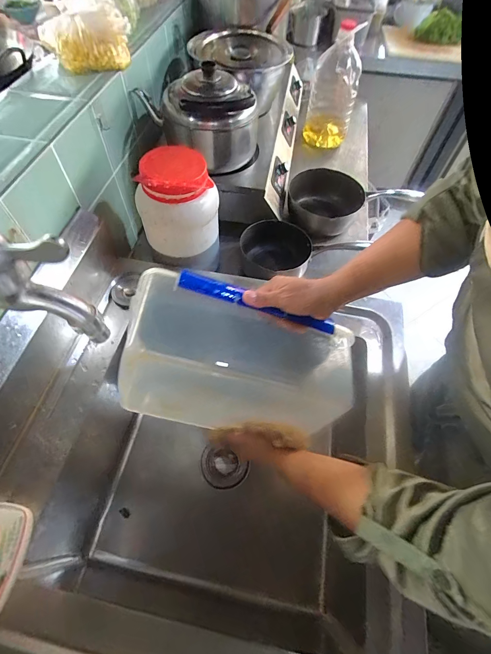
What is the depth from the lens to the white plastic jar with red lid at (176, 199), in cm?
66.7
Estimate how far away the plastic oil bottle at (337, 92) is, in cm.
103.3
